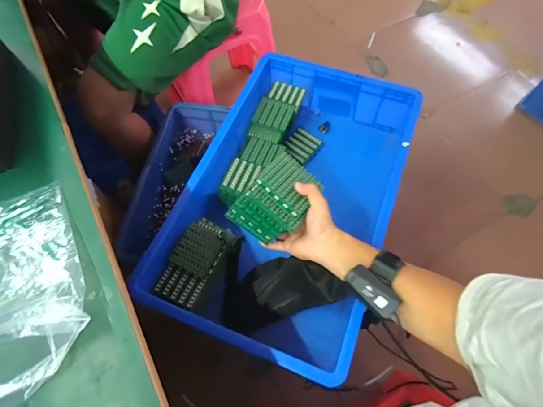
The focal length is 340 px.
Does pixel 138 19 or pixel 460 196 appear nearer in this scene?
pixel 138 19

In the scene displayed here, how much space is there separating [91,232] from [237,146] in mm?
494

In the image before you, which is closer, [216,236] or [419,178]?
[216,236]

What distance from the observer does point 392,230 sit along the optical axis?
4.694 ft

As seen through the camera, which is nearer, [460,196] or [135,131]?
[135,131]

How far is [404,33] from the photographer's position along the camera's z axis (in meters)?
1.540

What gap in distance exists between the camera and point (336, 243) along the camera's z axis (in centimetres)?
48.5

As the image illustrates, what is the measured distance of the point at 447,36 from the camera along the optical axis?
1515 mm

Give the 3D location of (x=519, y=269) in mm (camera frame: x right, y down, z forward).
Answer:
(860, 228, 1167)

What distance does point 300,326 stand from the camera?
0.673m

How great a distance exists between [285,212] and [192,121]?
0.610 m

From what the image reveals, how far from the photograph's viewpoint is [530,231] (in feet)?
3.732

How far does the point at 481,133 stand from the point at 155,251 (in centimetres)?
129.7

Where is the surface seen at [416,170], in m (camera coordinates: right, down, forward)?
(0.598, -0.137, 1.382)

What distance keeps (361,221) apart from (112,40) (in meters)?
0.707

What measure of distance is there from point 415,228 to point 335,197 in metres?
0.712

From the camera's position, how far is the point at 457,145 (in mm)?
1326

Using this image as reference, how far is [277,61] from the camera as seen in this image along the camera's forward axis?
84.0 cm

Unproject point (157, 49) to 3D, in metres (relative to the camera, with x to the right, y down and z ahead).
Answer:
(-0.273, -0.369, 0.806)

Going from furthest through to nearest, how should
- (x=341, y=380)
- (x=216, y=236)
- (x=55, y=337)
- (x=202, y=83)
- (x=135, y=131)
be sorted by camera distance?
1. (x=202, y=83)
2. (x=135, y=131)
3. (x=216, y=236)
4. (x=341, y=380)
5. (x=55, y=337)

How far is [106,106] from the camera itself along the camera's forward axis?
81.1cm

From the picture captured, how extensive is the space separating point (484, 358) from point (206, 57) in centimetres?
98.0

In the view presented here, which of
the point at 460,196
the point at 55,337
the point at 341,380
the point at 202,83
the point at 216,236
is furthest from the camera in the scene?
the point at 460,196
